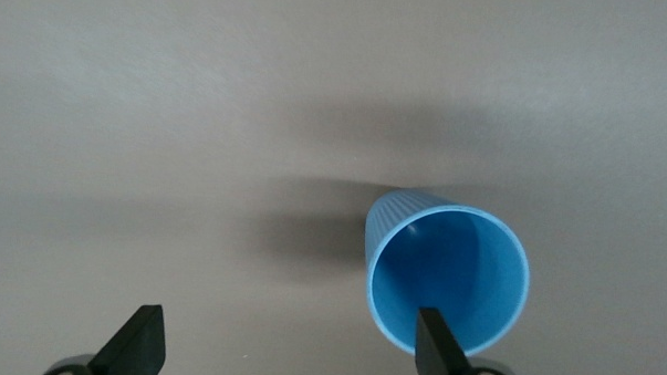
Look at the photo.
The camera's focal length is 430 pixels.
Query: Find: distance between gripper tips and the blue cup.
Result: 16.1 cm
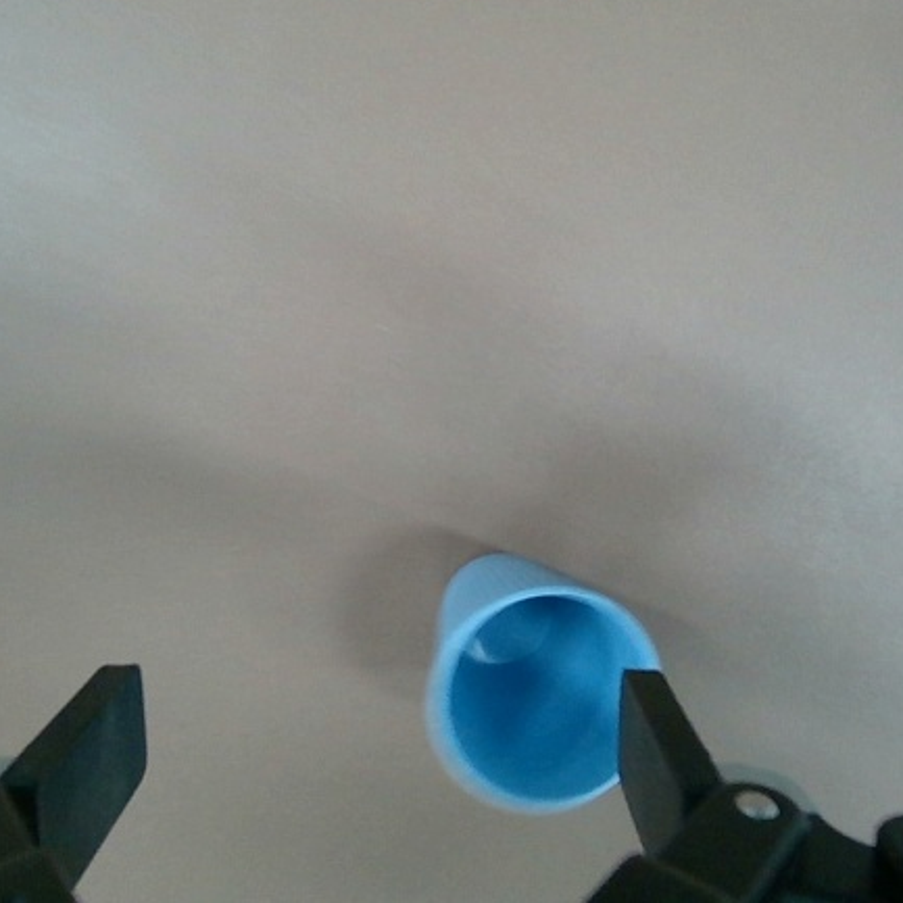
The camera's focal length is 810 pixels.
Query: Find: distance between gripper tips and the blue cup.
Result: 22.9 cm
